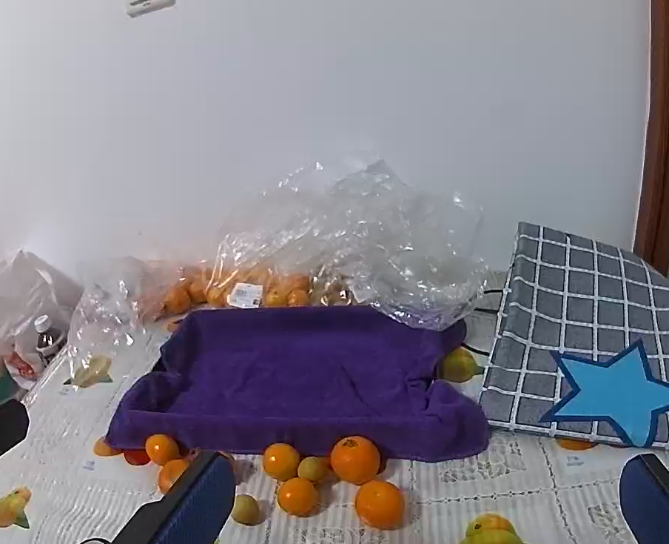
<question>The blue star @ x=622, y=396 or the surface at x=280, y=108: which one is nearer the camera?</question>
<answer>the blue star @ x=622, y=396</answer>
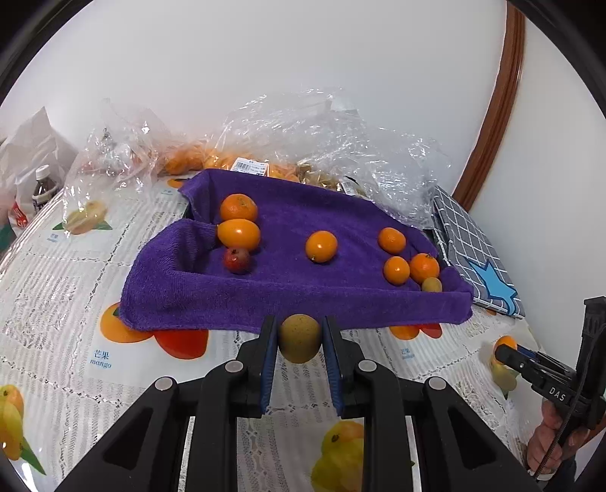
<question>The yellow-green fruit @ x=299, y=338 or the purple towel @ x=265, y=295: which one is nearer the camera?</question>
<answer>the yellow-green fruit</answer>
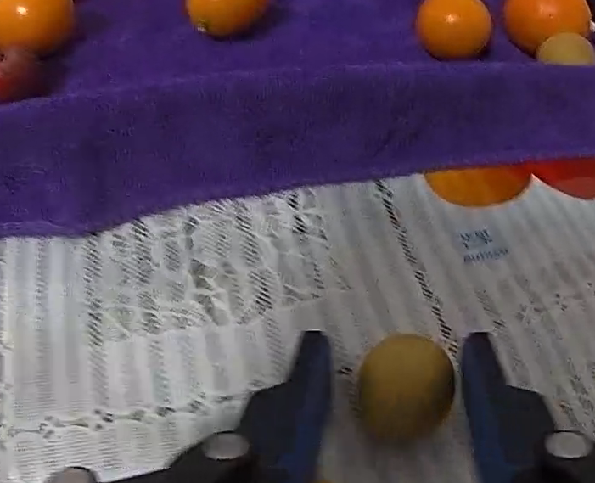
<question>The surface at x=10, y=431 or the small red fruit @ x=11, y=73: which one is nearer the camera?</question>
<answer>the surface at x=10, y=431</answer>
